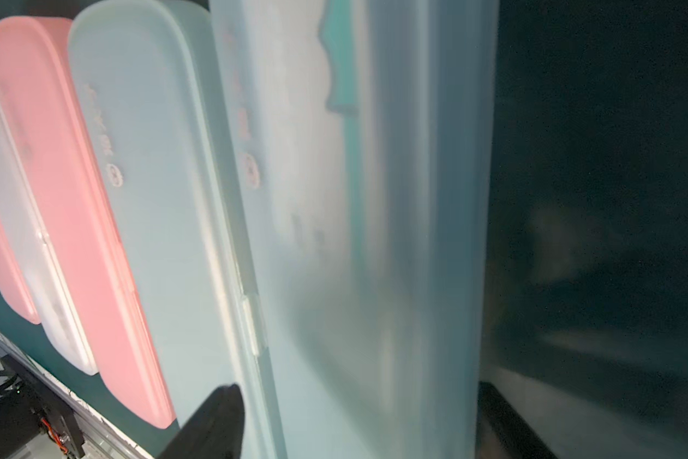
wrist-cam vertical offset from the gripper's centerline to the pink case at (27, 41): up: 7.5cm
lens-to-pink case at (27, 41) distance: 15.5cm
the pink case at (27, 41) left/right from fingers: left: 14.0cm
